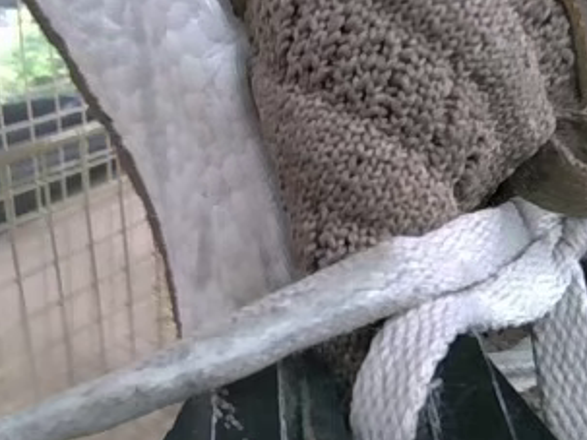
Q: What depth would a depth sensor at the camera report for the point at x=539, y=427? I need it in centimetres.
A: 6.5 centimeters.
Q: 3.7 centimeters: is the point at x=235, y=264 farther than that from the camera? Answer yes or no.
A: Yes.
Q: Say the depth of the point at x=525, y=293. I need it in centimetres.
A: 7.8 centimeters.
